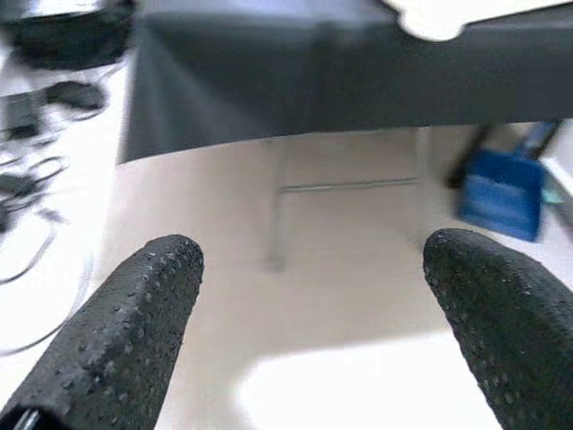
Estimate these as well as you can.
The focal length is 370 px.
Between point x=42, y=250 and point x=519, y=235, the one that lies farther from the camera is point x=519, y=235.
Between point x=148, y=383 and point x=558, y=174, the one that lies farther from the camera is point x=558, y=174.
Between point x=511, y=324 and point x=175, y=37, the one that lies farther from the camera is point x=175, y=37.
Point x=293, y=124 is at a depth of 43.0 cm.
Taking depth into account, point x=293, y=124 and point x=148, y=383 are 39.1 cm apart.
